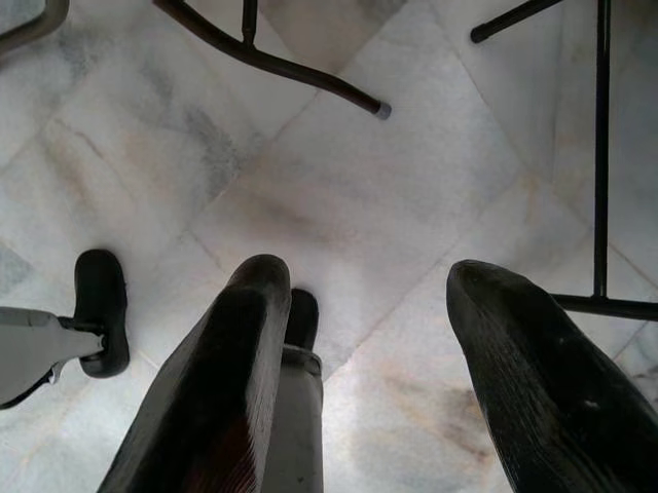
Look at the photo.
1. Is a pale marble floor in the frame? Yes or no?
Yes.
